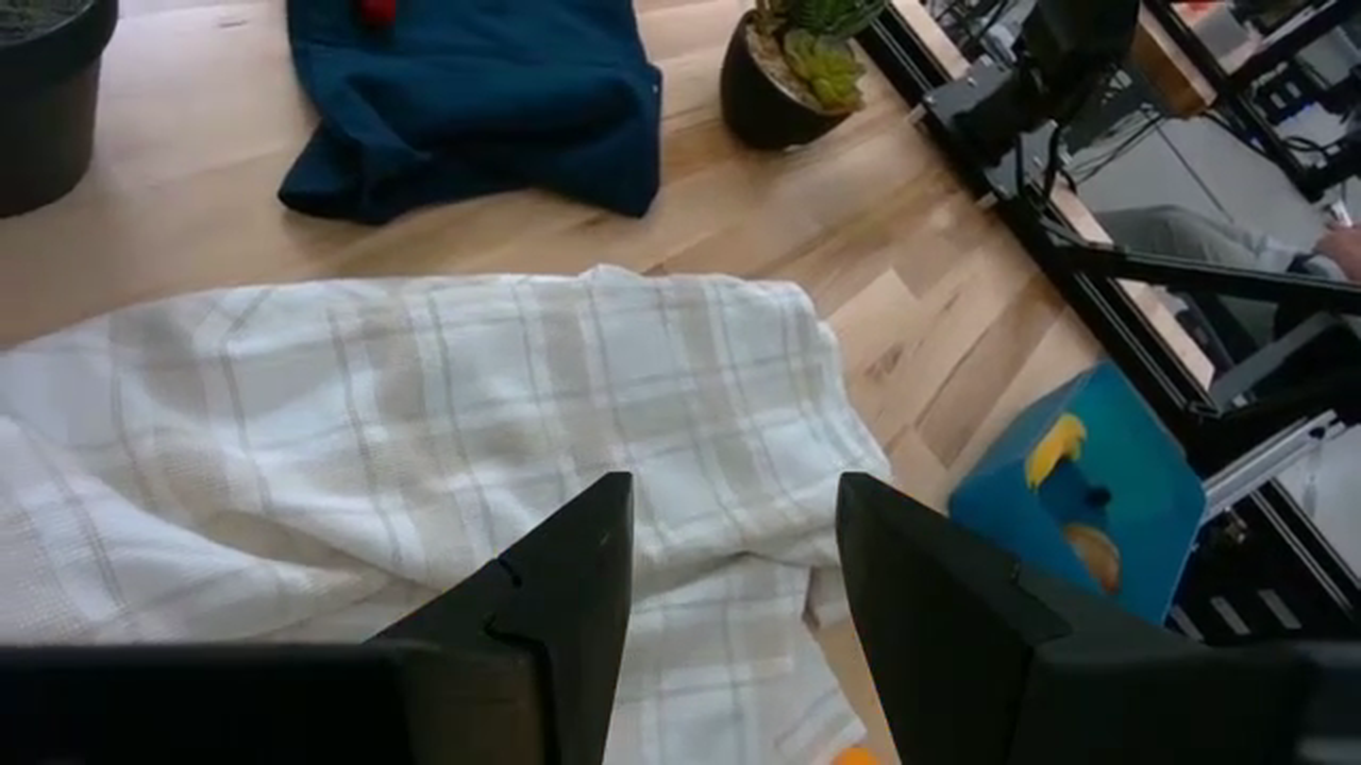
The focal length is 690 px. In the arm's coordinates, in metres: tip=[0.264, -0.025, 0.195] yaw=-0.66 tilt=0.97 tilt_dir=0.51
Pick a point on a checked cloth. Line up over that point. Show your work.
Checked cloth: at (286, 447)
Going straight down, the gripper lands at: (447, 664)
Gap right in the image ≈ -0.076 m
Gap up in the image ≈ 0.067 m
Image right, in the arm's axes = (cos(yaw), sin(yaw)) = (cos(-0.66), sin(-0.66)) = (0.790, -0.613)
Image up, in the arm's axes = (-sin(yaw), cos(yaw)) = (0.613, 0.790)
Move = gap right × image right + gap up × image up = -0.076 × (0.790, -0.613) + 0.067 × (0.613, 0.790) = (-0.019, 0.100) m
Target = tip + move = (0.264, -0.025) + (-0.019, 0.100) = (0.245, 0.075) m
Length of the move = √((-0.019)² + 0.100²) = 0.102 m
Lined up before moving (within 0.02 m)? 0.102 ≥ 0.02, so no
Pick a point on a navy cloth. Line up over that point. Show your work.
Navy cloth: at (490, 98)
Going straight down, the gripper lands at: (447, 664)
Gap right in the image ≈ -0.033 m (as if seen from straight overhead; perspective puts the point's pixel right of the landing spot)
Gap up in the image ≈ 0.266 m
Image right, in the arm's axes = (cos(yaw), sin(yaw)) = (cos(-0.66), sin(-0.66)) = (0.790, -0.613)
Image up, in the arm's axes = (-sin(yaw), cos(yaw)) = (0.613, 0.790)
Move = gap right × image right + gap up × image up = -0.033 × (0.790, -0.613) + 0.266 × (0.613, 0.790) = (0.137, 0.230) m
Target = tip + move = (0.264, -0.025) + (0.137, 0.230) = (0.401, 0.205) m
Length of the move = √(0.137² + 0.230²) = 0.268 m
Lined up before moving (within 0.02 m)? 0.268 ≥ 0.02, so no
